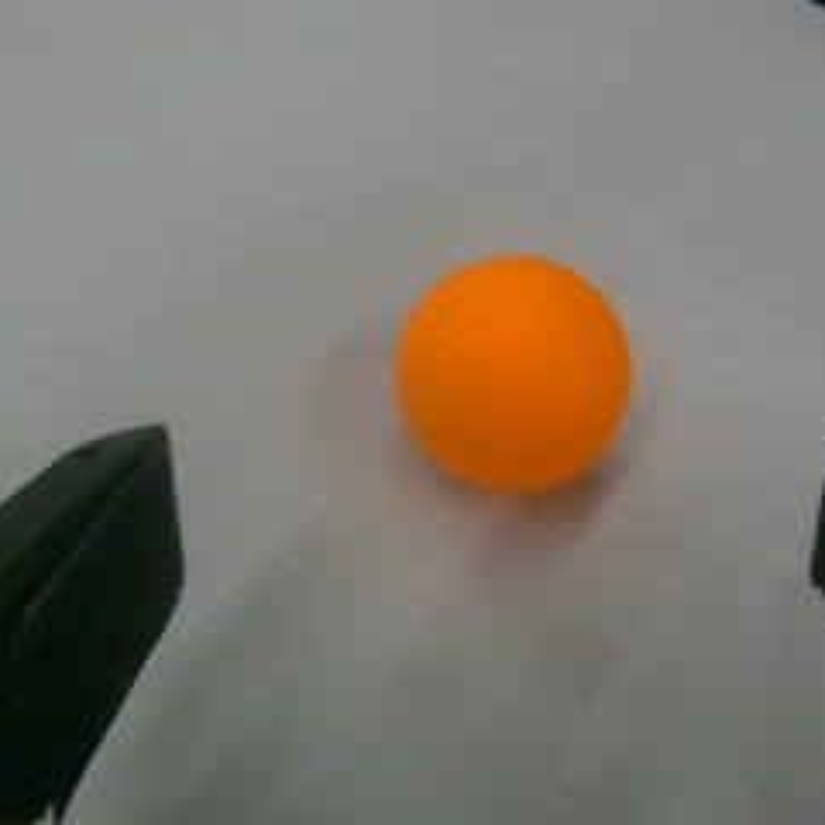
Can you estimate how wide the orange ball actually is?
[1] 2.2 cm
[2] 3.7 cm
2
